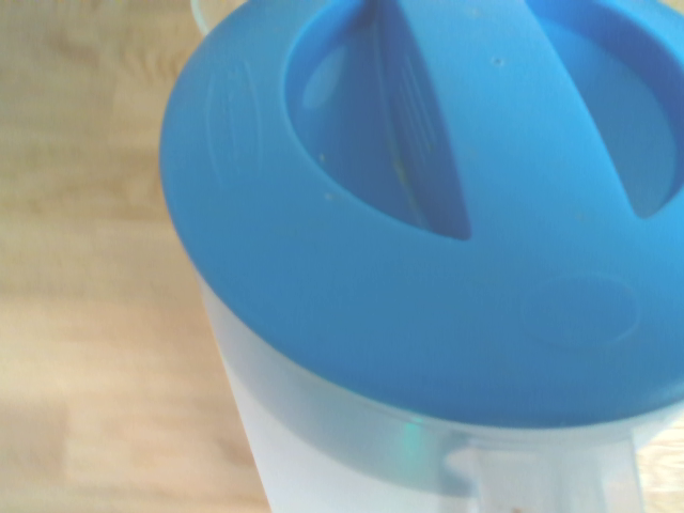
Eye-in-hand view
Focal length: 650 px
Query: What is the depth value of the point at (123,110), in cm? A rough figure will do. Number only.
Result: 45
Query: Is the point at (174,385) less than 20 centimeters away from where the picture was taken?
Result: no
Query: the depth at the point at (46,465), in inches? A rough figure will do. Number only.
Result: 15
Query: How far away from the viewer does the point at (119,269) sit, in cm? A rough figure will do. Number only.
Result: 42
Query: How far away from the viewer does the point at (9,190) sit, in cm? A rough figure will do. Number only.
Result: 43
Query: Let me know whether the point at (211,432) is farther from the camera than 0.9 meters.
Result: no
